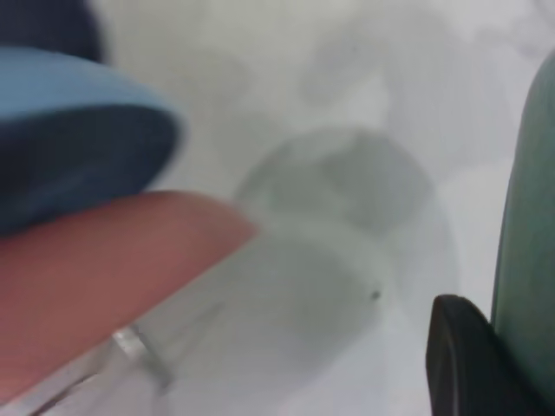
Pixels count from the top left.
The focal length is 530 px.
the point at (411, 229) observed depth	12.8 inches.
viewer distance to the point at (304, 98)	12.2 inches.
the point at (435, 32) z distance from camera	13.5 inches.
the point at (370, 295) distance to camera	12.3 inches.
